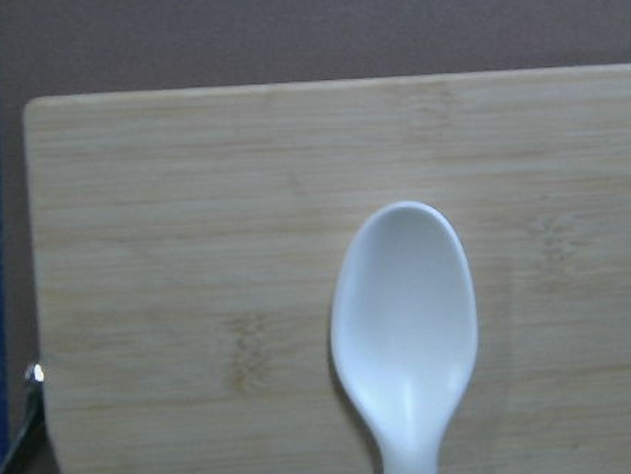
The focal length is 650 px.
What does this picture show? A white spoon lies on a light wooden board, with its handle running out of the bottom of the view.
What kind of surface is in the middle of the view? A light wooden board
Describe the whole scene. A pale wooden board with rounded corners fills most of the view, and a smooth white spoon rests on it with its bowl pointing up the picture. A dull brownish-grey surface shows beyond the board. At the lower left edge there is a dark, shiny object that is only partly visible, next to a strip of blue.
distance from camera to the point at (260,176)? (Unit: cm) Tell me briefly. Looks like 15.3 centimeters.
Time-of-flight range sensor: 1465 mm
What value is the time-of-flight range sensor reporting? The time-of-flight range sensor is reporting 1465 mm.
